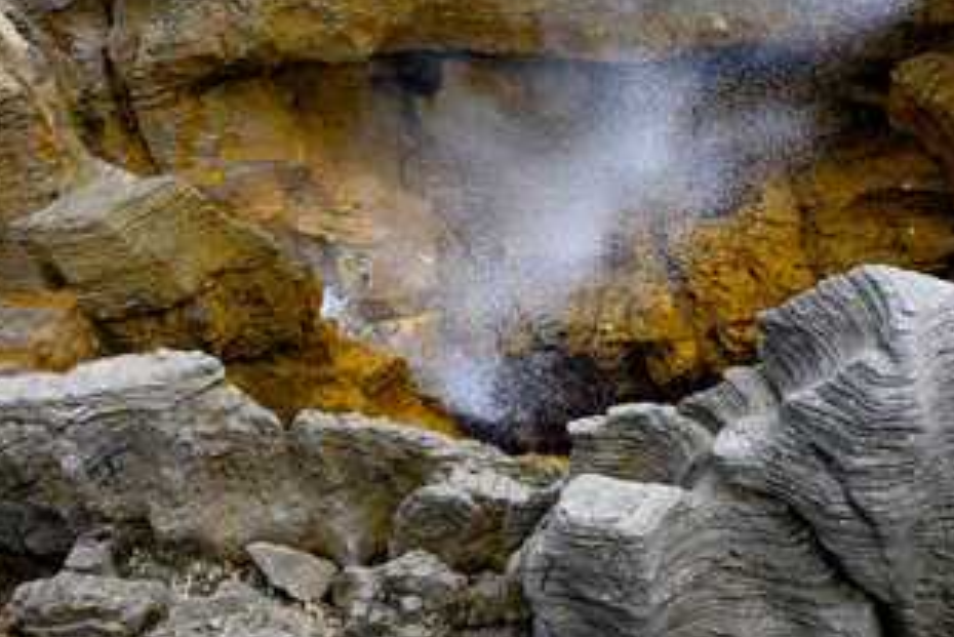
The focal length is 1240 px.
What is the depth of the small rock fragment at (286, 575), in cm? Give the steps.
Edge pixels: (245, 550), (333, 585)
Physical size ~ 38.3 cm
Size in pixels = sqrt((333 - 245)**2 + (585 - 550)**2) = 95 px
Distance from the camera = focal length * physical size / size in pixels = 1240 * 38.3 / 95 = 499.9 cm
